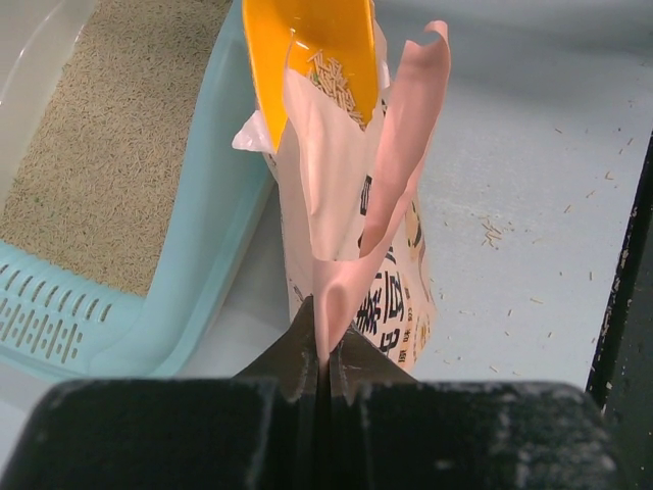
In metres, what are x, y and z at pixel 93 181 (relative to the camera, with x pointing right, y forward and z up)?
(-0.262, 0.437, 0.074)

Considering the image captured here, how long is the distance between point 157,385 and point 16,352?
378 millimetres

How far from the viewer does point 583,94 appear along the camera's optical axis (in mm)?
385

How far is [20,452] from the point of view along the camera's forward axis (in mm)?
32

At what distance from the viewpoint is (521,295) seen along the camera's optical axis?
0.37m

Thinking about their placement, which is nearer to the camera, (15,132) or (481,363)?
(481,363)

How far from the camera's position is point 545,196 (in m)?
0.38

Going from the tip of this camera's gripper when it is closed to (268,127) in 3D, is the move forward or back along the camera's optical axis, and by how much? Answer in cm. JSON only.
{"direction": "forward", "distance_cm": 4.1}

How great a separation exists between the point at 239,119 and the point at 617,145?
13.84 inches

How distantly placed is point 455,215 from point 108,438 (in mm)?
388

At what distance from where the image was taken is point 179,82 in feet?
1.43

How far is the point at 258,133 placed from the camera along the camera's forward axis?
190 mm

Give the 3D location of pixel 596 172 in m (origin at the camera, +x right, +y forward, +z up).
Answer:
(0.254, 0.376, 0.072)

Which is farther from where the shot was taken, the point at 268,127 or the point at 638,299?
the point at 638,299

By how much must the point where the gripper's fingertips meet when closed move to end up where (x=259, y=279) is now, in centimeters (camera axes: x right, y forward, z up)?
(-7.0, 25.8, -1.4)

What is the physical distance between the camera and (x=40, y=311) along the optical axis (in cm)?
32.3

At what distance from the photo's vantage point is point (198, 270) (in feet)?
1.00

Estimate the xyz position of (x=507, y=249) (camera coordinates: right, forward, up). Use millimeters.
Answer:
(170, 380, -2)

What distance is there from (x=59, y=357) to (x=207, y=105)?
0.23 meters

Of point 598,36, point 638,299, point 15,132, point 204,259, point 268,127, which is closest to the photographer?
point 268,127

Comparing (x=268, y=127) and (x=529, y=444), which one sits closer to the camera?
(x=529, y=444)

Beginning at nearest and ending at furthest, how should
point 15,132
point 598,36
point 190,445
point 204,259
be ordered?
1. point 190,445
2. point 204,259
3. point 598,36
4. point 15,132

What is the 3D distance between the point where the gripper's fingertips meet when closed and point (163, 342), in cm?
20.3

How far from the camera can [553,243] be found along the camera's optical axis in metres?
0.38

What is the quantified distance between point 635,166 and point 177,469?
1.523ft

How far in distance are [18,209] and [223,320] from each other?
27.0cm

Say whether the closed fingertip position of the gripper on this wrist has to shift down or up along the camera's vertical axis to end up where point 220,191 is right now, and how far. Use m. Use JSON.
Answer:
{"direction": "up", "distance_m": 0.060}
